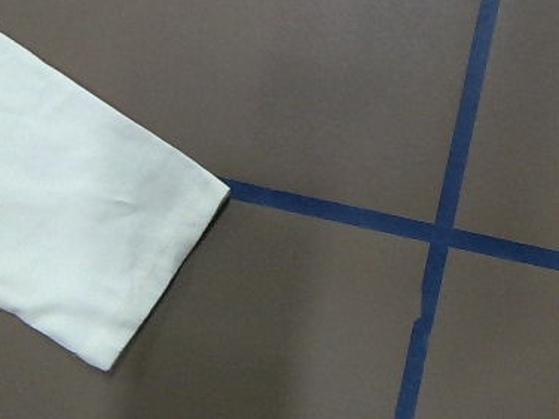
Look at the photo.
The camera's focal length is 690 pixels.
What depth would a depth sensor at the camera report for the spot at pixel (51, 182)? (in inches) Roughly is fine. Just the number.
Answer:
15
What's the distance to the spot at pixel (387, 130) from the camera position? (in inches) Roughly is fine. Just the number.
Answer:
14
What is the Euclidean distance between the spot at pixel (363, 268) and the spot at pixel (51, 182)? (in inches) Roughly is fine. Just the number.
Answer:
7
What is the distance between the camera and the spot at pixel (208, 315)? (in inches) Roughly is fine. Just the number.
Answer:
15
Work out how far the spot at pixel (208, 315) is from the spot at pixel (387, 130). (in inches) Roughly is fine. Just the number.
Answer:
5
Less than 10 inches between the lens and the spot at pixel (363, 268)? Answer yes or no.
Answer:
no
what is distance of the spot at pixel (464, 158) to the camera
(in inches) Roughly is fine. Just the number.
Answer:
14
